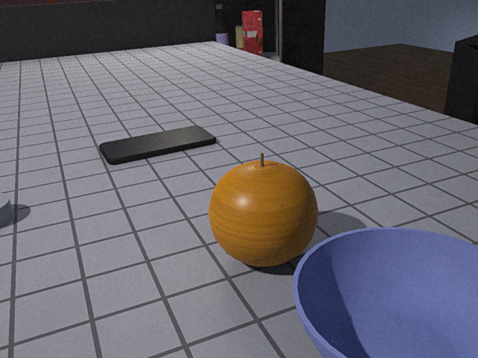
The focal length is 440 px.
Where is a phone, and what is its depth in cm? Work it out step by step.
Location: (155, 145)
Endpoints: (103, 155), (211, 133)
Span in pixels = sqrt((211 - 103)**2 + (155 - 133)**2) = 110 px
Real span ~ 14.5 cm
Distance = focal length * real span / span in pixels = 440 * 14.5 / 110 = 58.0 cm
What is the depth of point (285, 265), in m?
0.34
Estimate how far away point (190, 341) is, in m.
0.27
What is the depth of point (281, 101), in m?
0.77
